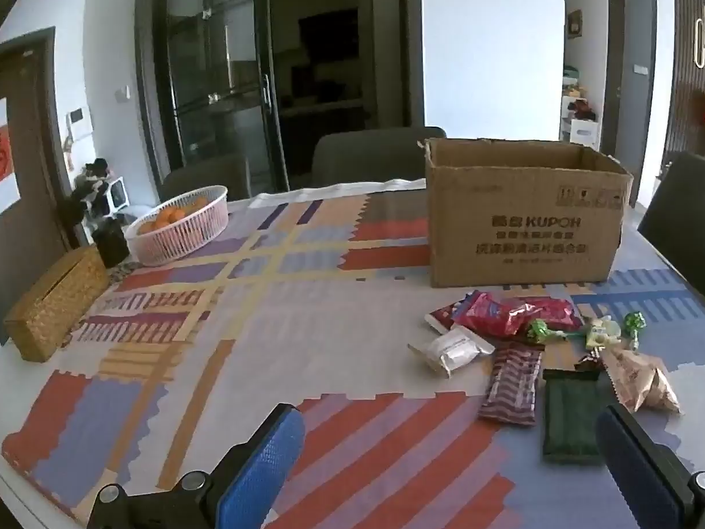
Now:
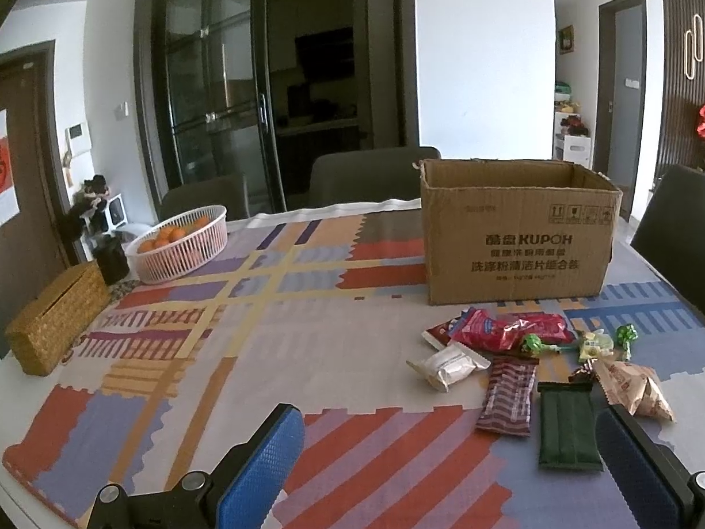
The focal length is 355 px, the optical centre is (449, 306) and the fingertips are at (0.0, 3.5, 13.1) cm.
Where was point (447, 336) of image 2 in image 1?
[450, 319]
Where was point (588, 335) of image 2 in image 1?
[595, 321]
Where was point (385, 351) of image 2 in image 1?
[387, 335]
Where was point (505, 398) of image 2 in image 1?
[510, 385]
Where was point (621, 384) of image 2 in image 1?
[628, 374]
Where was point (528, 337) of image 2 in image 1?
[534, 322]
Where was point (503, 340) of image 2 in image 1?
[509, 325]
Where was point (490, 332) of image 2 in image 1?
[494, 317]
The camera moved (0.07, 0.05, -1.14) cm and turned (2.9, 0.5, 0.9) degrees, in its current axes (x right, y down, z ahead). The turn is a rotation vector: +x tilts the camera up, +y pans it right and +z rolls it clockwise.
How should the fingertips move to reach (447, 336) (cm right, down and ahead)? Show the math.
In image 1: (450, 319)
Lens distortion: small
Corrected for the turn = (450, 319) rotated by (-2.9, -0.5, -0.9) degrees = (447, 337)
Disparity in y = 337 - 336 = 1 px, too small to triangulate
Estimated depth ≈ 36.2 cm
Right of the camera = (x - centre x) × depth / focal length = (447 - 449) × 36.2 / 355 = -0.2 cm
Down from the camera = (y - centre y) × depth / focal length = (336 - 306) × 36.2 / 355 = 3.1 cm
From the fingertips = (right, down, depth) - fingertips = (-0.2, 3.1, 36.2) - (0.0, 3.5, 13.1) = (-0.2, -0.4, 23.1) cm
If I closed now, would that point be between the fingertips? no
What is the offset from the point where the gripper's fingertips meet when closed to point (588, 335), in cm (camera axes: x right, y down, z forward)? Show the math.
In image 1: (595, 321)
Lens distortion: small
Corrected for the turn = (595, 321) rotated by (-2.9, -0.5, -0.9) degrees = (592, 337)
Disparity in x = 592 - 588 = 4 px, too small to triangulate
Estimated depth ≈ 35.2 cm
Right of the camera ≈ 14.6 cm
Down from the camera ≈ 3.0 cm
From the fingertips = (right, down, depth) - fingertips = (14.6, 3.0, 35.2) - (0.0, 3.5, 13.1) = (14.6, -0.5, 22.1) cm
If I closed now, would that point be between the fingertips? no
